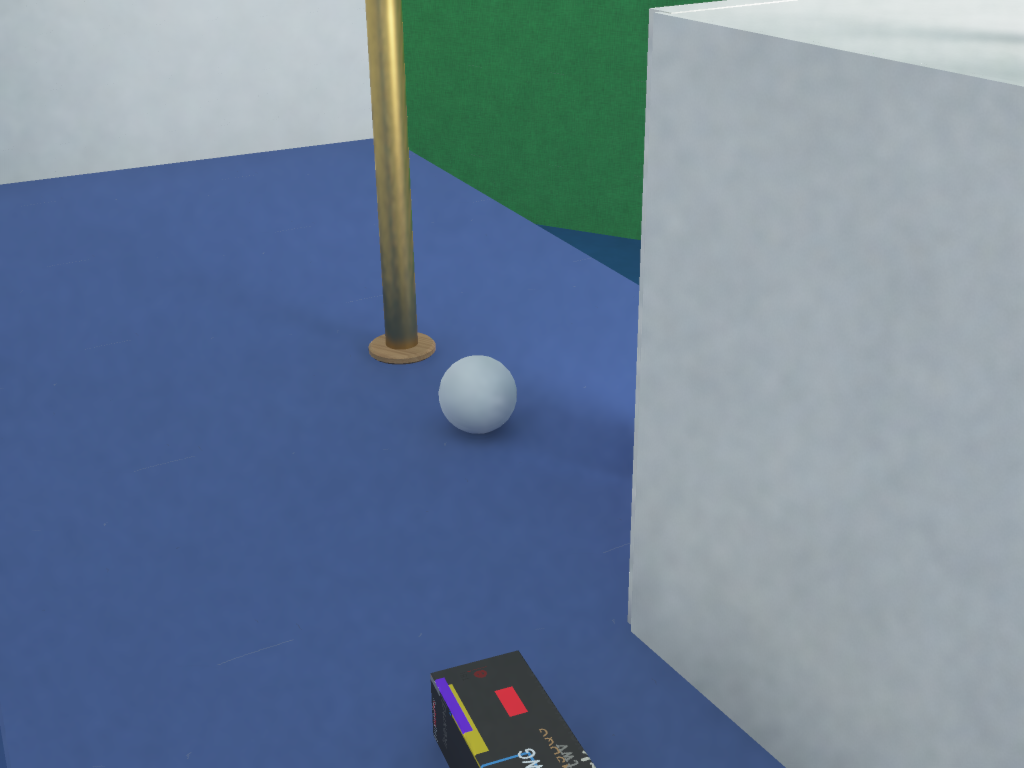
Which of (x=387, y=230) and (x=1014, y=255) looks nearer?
(x=1014, y=255)

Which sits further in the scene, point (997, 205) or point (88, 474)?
point (88, 474)

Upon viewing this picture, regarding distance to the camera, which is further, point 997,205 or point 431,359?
point 431,359

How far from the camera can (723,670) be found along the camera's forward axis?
23.64 inches

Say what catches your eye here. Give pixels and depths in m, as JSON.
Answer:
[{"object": "ball", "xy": [477, 394], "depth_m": 0.852}]

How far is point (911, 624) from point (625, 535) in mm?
294

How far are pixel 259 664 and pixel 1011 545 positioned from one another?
1.287 ft

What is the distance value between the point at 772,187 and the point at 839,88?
0.179 feet

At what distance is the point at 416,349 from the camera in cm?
100.8

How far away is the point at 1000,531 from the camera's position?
429 millimetres

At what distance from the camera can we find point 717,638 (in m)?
0.599

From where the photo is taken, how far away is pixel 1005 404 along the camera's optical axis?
0.415 meters

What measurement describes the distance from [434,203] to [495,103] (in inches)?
109.20

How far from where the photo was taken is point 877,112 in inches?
17.10

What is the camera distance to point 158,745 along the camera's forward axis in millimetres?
592

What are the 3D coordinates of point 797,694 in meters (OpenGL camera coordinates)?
(0.130, -0.141, -0.553)

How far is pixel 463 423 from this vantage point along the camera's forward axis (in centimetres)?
86.4

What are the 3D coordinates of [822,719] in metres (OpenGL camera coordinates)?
(0.138, -0.149, -0.541)
